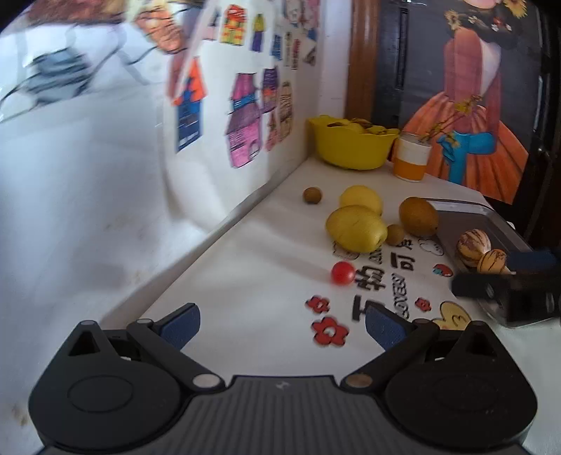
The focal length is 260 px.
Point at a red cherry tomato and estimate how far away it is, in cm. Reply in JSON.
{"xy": [342, 272], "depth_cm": 24.0}
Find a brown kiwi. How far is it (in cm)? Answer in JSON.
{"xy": [418, 216], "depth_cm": 31.1}
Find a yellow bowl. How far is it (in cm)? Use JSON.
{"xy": [350, 147], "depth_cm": 49.4}
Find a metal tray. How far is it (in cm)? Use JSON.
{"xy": [466, 219], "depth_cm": 38.8}
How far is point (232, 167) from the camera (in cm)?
27.4
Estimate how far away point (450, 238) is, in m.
0.332
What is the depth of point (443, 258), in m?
0.295
